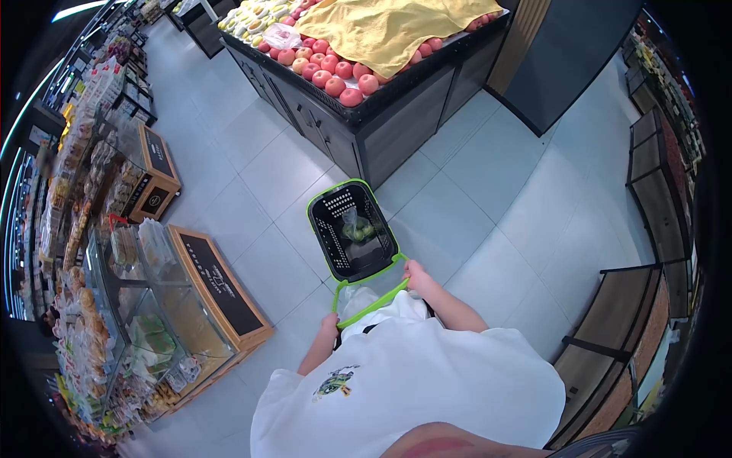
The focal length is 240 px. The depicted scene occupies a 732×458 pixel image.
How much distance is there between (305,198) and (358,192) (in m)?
0.526

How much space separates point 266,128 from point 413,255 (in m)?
1.610

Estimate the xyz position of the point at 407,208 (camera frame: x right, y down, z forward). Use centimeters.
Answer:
(38.8, -5.3, 168.4)

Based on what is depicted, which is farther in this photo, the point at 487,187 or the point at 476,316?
the point at 487,187

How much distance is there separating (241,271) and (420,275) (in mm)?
1471

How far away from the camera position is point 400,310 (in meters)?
0.580

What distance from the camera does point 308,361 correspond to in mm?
513

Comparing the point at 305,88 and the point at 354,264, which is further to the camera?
the point at 354,264

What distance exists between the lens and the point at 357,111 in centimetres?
78.0

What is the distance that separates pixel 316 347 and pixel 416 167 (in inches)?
56.76

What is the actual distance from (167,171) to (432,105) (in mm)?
2371

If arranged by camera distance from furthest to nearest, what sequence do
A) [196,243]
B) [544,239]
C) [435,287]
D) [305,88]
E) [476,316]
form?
[196,243], [544,239], [305,88], [435,287], [476,316]

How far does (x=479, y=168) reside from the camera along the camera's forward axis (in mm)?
1570

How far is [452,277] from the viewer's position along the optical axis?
61.76 inches

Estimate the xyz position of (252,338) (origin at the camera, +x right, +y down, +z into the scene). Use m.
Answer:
(-0.608, 0.736, 1.168)

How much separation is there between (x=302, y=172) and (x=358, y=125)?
1.008 metres

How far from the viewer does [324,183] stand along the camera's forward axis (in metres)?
1.709

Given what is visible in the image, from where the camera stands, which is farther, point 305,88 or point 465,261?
point 465,261

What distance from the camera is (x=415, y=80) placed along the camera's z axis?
87.8 cm

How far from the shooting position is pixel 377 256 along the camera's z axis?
1538 mm

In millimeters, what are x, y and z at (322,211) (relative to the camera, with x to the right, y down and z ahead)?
(-183, -20, 1361)

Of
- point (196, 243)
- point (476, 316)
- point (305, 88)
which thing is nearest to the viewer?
point (476, 316)

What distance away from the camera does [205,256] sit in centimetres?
219.4
